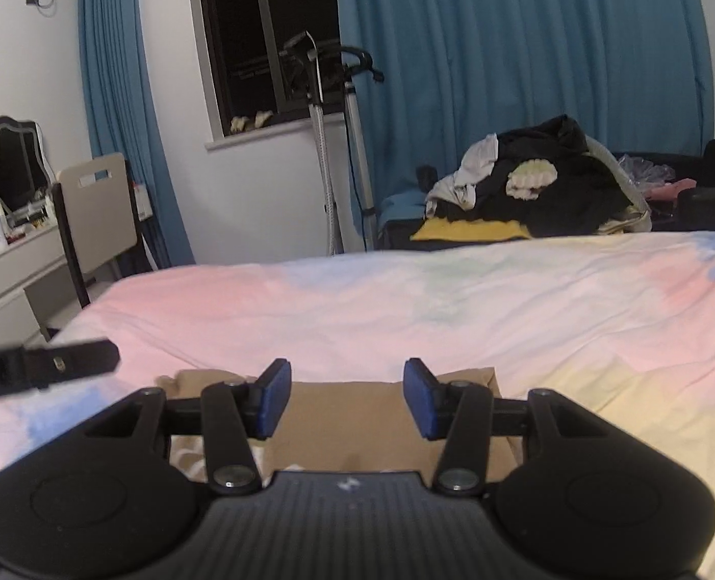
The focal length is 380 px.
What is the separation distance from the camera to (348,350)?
0.39 meters

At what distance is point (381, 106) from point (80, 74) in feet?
5.34

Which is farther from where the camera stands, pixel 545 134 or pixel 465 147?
pixel 465 147

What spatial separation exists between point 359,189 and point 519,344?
0.95m

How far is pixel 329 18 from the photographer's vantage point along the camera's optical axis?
1.34 m

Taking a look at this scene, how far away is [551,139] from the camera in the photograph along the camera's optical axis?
3.330ft

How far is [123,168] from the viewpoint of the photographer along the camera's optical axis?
42.52 inches

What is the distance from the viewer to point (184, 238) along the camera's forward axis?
1.83 metres

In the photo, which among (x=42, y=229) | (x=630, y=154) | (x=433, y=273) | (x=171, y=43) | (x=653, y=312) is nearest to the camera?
(x=653, y=312)

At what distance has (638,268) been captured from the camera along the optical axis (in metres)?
0.42

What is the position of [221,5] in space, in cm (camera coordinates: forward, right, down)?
(138.1, -65.9, -138.6)

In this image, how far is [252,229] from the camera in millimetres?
1750

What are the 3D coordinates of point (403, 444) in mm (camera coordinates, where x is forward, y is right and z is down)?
(265, 34, 114)

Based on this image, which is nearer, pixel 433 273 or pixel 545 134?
pixel 433 273

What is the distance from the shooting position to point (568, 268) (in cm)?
45.5

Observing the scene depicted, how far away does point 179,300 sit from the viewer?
0.53 m

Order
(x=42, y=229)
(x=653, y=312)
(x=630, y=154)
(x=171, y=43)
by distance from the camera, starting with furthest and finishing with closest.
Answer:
(x=171, y=43) > (x=630, y=154) > (x=42, y=229) > (x=653, y=312)

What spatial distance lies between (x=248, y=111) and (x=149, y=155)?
0.53m

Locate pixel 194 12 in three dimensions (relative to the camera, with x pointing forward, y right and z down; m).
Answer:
(1.320, -0.766, -1.311)

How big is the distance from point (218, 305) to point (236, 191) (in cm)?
133.1

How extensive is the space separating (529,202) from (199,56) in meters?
1.54

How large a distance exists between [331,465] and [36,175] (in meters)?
1.88

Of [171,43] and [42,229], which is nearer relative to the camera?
[42,229]
